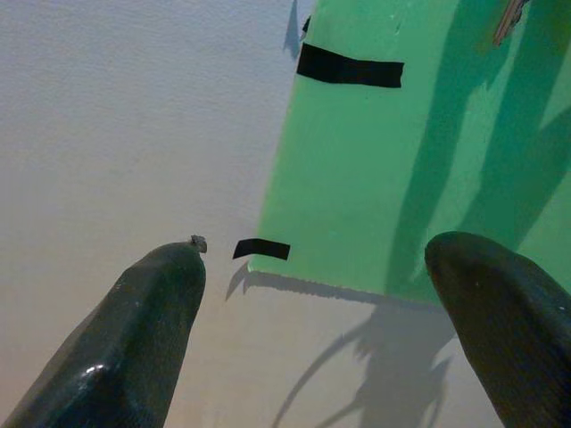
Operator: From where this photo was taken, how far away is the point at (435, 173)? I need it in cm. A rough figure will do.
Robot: Approximately 26 cm.
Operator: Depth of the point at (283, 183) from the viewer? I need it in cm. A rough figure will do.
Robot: Approximately 27 cm.
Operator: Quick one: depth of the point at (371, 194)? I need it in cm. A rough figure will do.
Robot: Approximately 27 cm.
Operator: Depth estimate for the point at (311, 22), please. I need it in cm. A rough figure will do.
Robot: Approximately 21 cm.
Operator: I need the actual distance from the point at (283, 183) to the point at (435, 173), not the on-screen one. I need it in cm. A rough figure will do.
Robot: Approximately 11 cm.
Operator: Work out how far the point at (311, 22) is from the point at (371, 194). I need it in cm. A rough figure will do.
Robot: Approximately 12 cm.
